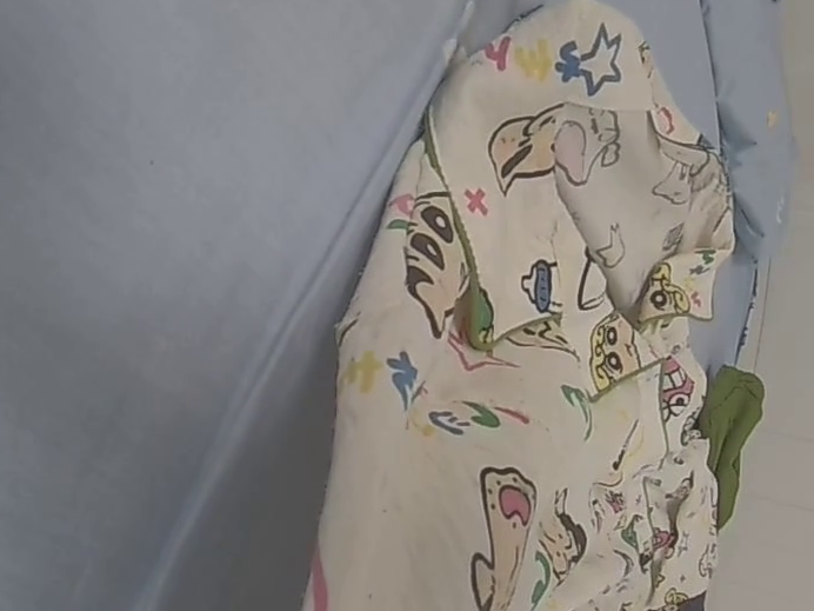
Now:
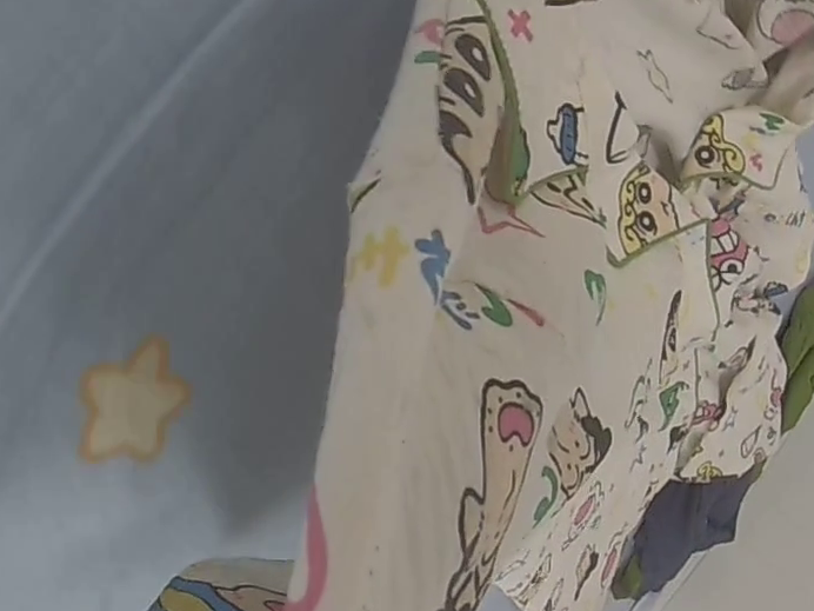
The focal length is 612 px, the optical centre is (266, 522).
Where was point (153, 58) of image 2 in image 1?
[129, 567]
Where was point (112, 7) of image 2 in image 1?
[78, 537]
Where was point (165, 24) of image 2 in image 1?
[133, 529]
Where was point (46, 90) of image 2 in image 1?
out of view
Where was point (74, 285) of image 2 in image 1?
out of view
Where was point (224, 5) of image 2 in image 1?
[185, 484]
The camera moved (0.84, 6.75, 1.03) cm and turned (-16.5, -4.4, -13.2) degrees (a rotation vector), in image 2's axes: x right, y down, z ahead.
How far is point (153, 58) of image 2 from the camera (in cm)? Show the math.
In image 1: (129, 567)
Lens distortion: too large to triangulate
Estimated depth ≈ 11.0 cm
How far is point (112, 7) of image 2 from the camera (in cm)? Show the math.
In image 1: (78, 537)
Lens distortion: too large to triangulate
Estimated depth ≈ 9.9 cm
